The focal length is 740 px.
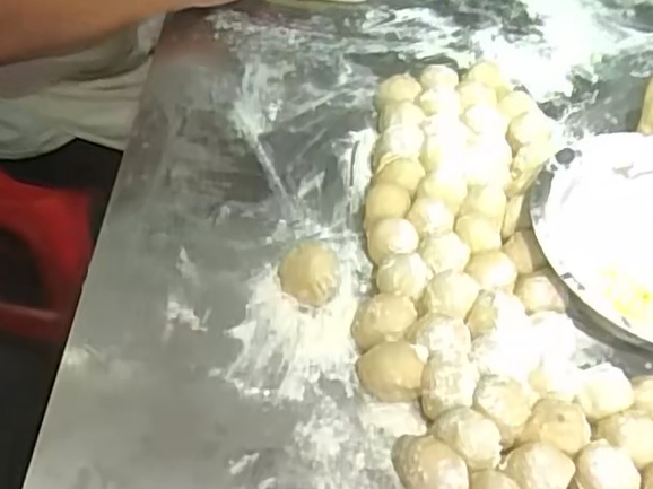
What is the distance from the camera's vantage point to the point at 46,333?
1.478m

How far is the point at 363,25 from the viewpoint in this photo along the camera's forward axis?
108.2 cm

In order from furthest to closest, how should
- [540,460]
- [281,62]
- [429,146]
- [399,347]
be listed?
[281,62] > [429,146] > [399,347] > [540,460]

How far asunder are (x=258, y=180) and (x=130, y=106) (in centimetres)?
41.2

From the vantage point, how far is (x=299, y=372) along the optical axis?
68.7 cm

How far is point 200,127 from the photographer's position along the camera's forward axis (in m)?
0.895

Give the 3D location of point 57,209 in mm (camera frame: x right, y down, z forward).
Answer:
(-465, -60, 1275)

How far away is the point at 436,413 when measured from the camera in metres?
0.635

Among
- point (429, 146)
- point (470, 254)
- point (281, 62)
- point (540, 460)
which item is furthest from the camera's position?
point (281, 62)

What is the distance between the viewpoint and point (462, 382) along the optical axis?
640 mm

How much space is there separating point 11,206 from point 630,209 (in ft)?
3.268

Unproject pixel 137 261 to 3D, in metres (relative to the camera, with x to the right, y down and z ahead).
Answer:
(-0.195, 0.018, 0.760)

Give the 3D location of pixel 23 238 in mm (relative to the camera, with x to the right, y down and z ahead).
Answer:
(-547, -10, 1331)

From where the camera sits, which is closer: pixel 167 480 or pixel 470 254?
pixel 167 480

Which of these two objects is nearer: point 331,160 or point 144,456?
point 144,456

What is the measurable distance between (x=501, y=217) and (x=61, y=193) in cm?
79.4

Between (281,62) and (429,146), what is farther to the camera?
(281,62)

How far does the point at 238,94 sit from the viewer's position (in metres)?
0.943

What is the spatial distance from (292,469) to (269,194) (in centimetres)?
32.4

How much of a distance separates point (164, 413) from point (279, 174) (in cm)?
32.6

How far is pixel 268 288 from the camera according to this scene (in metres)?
0.749

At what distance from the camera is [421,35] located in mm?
1054

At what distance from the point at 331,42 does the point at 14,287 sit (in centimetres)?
81.3
